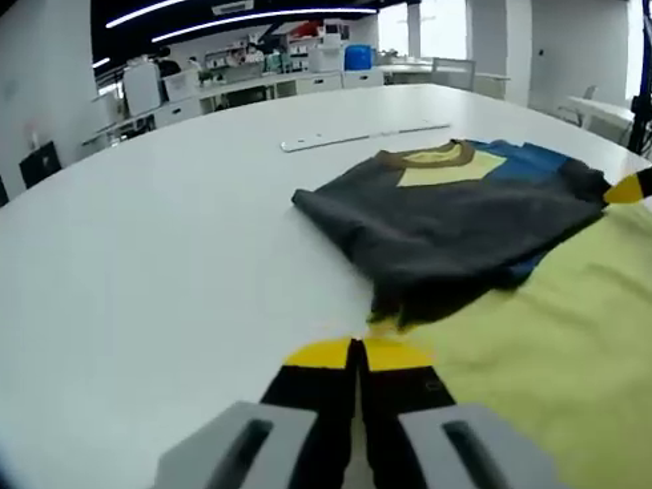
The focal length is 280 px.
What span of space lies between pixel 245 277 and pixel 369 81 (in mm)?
2456

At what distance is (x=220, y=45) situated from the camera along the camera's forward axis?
4947 millimetres

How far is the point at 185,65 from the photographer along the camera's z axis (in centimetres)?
450.0

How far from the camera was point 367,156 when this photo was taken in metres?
0.34

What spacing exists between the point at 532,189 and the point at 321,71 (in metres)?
2.36

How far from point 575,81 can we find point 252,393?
5.31 m

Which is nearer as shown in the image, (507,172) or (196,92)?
(507,172)

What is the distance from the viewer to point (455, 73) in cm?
208.5

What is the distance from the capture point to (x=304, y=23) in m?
5.13

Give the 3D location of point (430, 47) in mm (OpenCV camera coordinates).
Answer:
(2146, -4192, 4589)

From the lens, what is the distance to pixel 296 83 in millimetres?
1982

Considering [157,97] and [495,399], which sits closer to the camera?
[495,399]

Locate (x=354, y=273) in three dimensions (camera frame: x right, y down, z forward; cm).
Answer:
(1.8, 1.8, 17.6)

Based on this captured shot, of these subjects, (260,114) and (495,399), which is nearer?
(495,399)

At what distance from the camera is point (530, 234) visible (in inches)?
6.67

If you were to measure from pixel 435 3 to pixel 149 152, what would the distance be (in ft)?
21.33

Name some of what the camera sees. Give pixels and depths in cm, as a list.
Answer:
- soft shirt [475,221]: 19.2 cm
- thin white strip [365,137]: 39.9 cm
- big round white counter [115,254]: 22.2 cm

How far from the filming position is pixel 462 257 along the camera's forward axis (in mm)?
156
